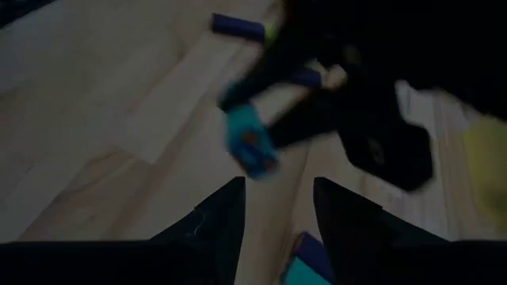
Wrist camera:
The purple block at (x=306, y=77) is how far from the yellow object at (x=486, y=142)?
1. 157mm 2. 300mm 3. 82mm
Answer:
2.
